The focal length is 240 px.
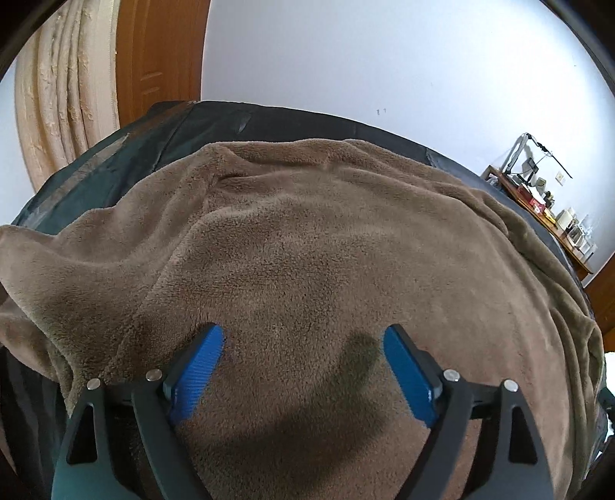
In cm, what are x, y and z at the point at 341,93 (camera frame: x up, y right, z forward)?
(102.0, 21.7, 115.7)

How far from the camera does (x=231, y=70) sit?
103.0 centimetres

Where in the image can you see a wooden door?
(162, 58)

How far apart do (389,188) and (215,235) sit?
151 mm

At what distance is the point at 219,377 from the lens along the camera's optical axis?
9.8cm

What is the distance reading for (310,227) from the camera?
0.510ft

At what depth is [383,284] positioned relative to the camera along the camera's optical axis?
0.465 ft

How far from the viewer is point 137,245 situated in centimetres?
12.8

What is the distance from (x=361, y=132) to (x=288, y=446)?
47.3 cm

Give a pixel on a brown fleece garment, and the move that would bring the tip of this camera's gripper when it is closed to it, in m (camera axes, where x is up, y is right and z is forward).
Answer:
[308,239], offset (0.049, 0.002, 0.018)

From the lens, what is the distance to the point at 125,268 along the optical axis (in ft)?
0.38

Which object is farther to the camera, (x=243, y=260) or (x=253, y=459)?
(x=243, y=260)

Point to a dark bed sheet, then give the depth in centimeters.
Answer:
(215, 123), 31.5 centimeters

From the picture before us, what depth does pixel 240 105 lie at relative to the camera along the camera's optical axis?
380 mm

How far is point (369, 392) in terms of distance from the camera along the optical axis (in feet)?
0.34

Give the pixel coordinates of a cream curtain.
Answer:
(65, 96)

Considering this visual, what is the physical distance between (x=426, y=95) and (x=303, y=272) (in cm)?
159.8

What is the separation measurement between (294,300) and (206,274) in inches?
2.00

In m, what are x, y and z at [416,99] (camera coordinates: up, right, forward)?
(1.020, 0.694, 1.106)

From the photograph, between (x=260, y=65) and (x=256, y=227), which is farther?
(x=260, y=65)

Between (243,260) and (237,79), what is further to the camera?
(237,79)
